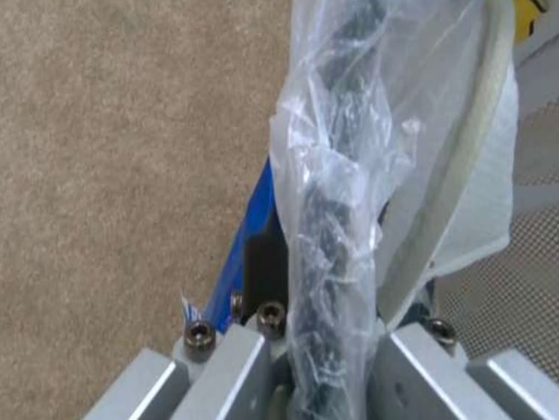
Question: Find the distance between the spot at x=137, y=106 and the camera.
Answer: Somewhere near 42.4 cm.

Question: What's the distance to the spot at x=14, y=142 from the camera position?
Answer: Close to 39.0 cm.

Question: What distance separates the spot at x=137, y=278 from the camera?
Answer: That's 36.4 cm.

